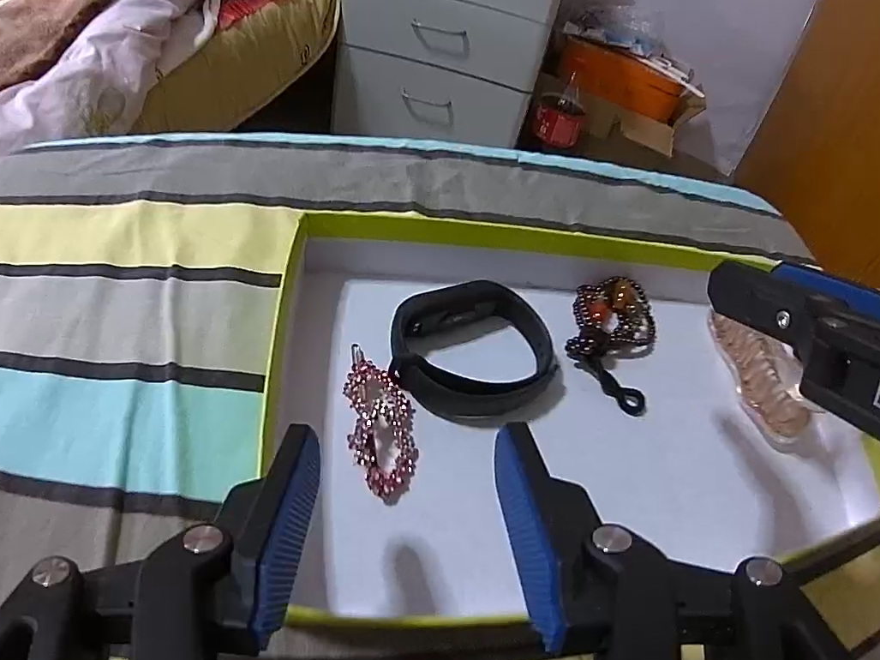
camera frame: the location of the black wristband at (447, 394) relative to the pink rhinestone hair clip at (380, 406), as left/right, up/down, forward/back distances? I need it in centimeters. right: 2.3, up: 0.5 and back: 0.3
Would the robot find the pink rhinestone hair clip at (380, 406) narrow enough for its fingers, which open to 0.9 cm? (Y/N) N.
